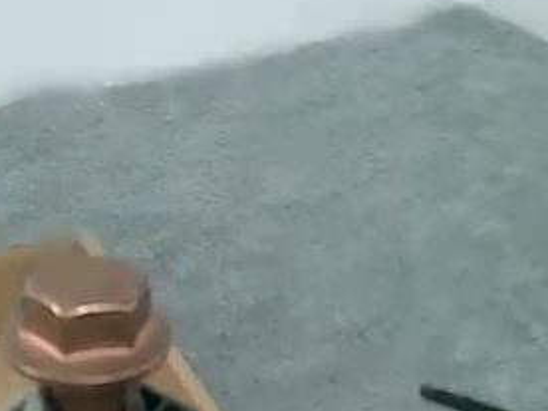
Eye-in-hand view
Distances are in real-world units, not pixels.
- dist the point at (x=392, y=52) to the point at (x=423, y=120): 87mm
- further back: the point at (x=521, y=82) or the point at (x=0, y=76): The point at (x=521, y=82)
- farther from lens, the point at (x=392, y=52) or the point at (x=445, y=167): The point at (x=392, y=52)
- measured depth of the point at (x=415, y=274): 474mm
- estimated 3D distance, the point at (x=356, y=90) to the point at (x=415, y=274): 182mm
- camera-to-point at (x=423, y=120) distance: 597mm
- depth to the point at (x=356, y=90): 615mm
